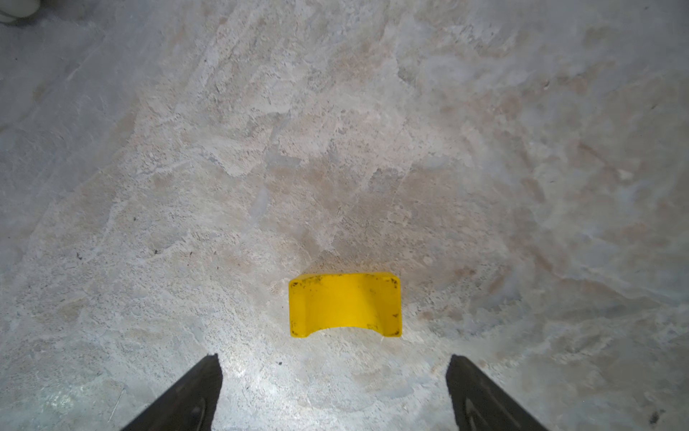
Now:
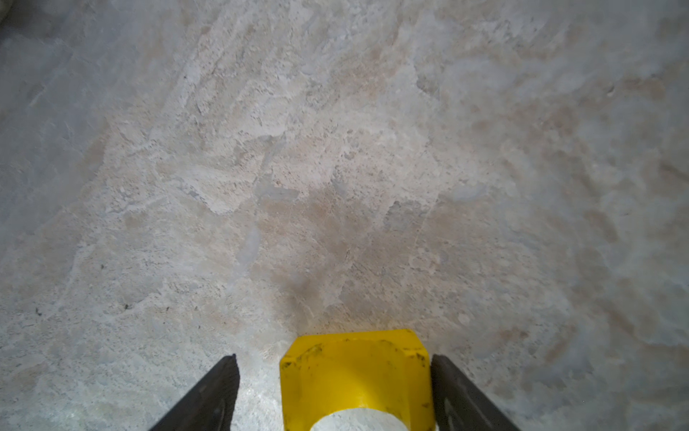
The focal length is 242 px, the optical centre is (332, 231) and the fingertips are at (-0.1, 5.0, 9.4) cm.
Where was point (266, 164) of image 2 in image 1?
[273, 136]
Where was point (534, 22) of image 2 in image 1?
[491, 27]
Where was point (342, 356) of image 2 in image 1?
[335, 286]
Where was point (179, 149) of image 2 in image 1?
[200, 122]
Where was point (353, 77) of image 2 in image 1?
[347, 66]
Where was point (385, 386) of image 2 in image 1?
[367, 308]
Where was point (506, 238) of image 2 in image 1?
[462, 198]
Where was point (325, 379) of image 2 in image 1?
[321, 302]
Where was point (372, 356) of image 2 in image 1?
[358, 286]
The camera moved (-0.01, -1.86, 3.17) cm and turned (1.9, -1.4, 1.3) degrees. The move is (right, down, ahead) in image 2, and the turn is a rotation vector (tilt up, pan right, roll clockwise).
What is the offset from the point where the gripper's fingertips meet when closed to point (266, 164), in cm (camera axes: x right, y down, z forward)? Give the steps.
In image 1: (273, 136)
Lens distortion: small, but non-square pixels can throw off triangulation
Depth by eye ~ 13.3 cm
Right of the camera ~ -3.6 cm
Down from the camera ~ -3.5 cm
From the fingertips = (right, down, depth) - fingertips = (-3.6, -3.5, 13.3) - (-0.1, 5.0, 9.4) = (-3.5, -8.5, 3.9) cm
Would closing now pinch that exact spot? no
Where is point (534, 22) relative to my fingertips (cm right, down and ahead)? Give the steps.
In image 1: (491, 27)
Lens distortion: small
Without the rotation = (491, 27) rotated by (-1.9, 1.4, -1.3) degrees = (491, 34)
Disparity in x = 491 - 534 = -43 px
Pixels from centre = 491 - 332 = 159 px
Depth = (focal length * move right - pixels from centre * move ahead) / disparity = (242 * (-0.01) - 159 * 3.17) / (-43) = (-2.42 - 504.03) / (-43) = -506.45 / (-43) = 11.8 cm
Right of the camera ~ 9.8 cm
Down from the camera ~ -9.6 cm
From the fingertips = (right, down, depth) - fingertips = (9.8, -9.6, 11.8) - (-0.1, 5.0, 9.4) = (9.9, -14.6, 2.4) cm
Would closing now pinch that exact spot? no
